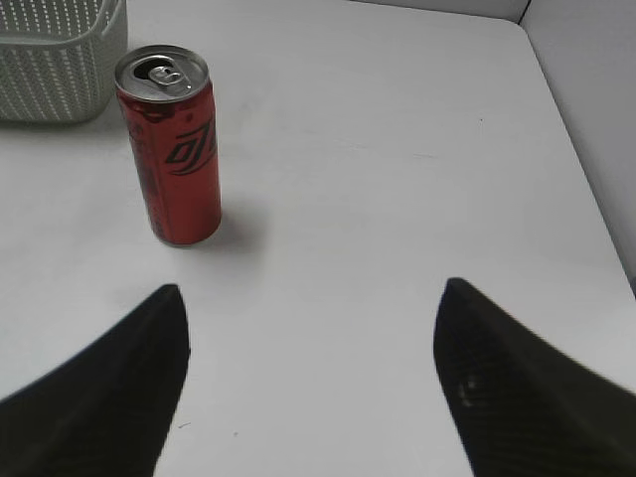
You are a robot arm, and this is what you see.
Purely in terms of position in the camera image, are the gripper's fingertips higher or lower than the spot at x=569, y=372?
higher

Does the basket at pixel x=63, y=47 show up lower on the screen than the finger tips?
no

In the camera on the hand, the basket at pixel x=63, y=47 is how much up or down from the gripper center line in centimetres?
3.9 cm up

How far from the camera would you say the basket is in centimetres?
36.7 cm

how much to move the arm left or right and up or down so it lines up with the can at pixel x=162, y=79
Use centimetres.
8.4 cm left / 3.0 cm up

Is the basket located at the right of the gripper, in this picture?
no

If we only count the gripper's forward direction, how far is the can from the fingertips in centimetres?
19.1 cm

